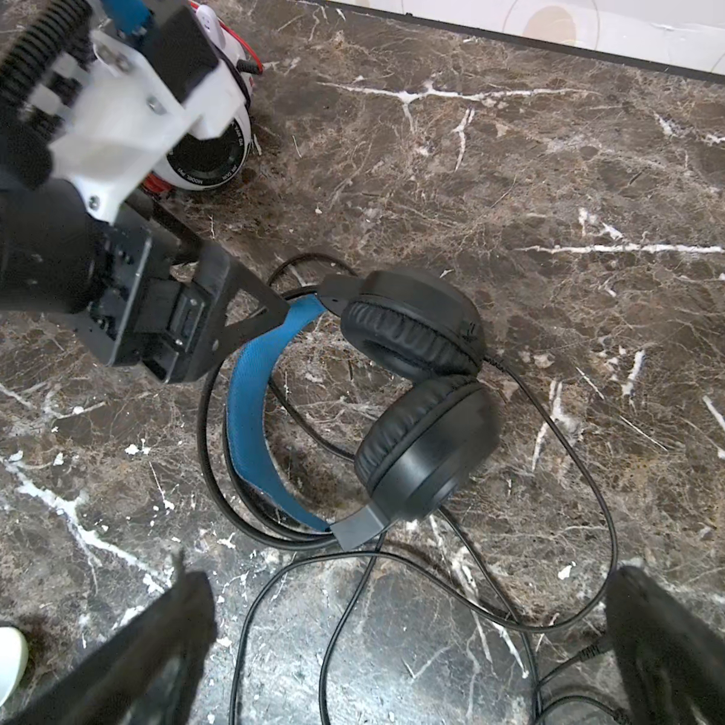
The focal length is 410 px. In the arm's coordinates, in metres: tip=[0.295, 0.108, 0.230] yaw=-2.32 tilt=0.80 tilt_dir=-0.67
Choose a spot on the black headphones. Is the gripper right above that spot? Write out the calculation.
Black headphones: at (419, 338)
Where the gripper would land: (431, 531)
Gap right in the picture ≈ -0.003 m
Gap up in the picture ≈ 0.101 m
Picture right, in the arm's axes = (cos(yaw), sin(yaw)) = (cos(-2.32), sin(-2.32)) = (-0.681, -0.732)
Picture up, in the arm's axes = (-sin(yaw), cos(yaw)) = (0.732, -0.681)
Move = gap right · picture right + gap up · picture up = -0.003 · (-0.681, -0.732) + 0.101 · (0.732, -0.681) = (0.076, -0.067) m
New position = tip + move = (0.295, 0.108) + (0.076, -0.067) = (0.371, 0.041) m
Distance to move = √(0.076² + (-0.067)²) = 0.101 m
Lined up (within 0.02 m)? 0.101 ≥ 0.02, so no
